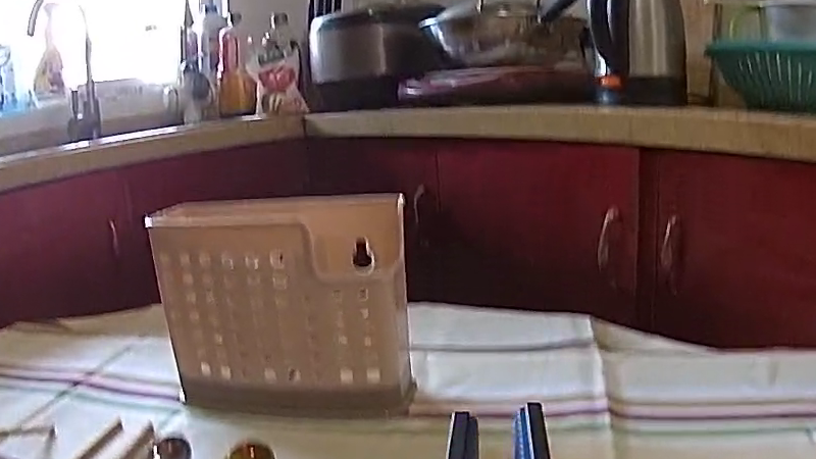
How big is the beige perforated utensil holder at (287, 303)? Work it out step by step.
True span ≈ 15.6 cm
Edge pixels: (274, 200), (285, 412)
Apparent span = √((285 − 274)² + (412 − 200)²) = 212 px
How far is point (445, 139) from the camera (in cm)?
92.6
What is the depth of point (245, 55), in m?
1.405
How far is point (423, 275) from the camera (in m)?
1.035
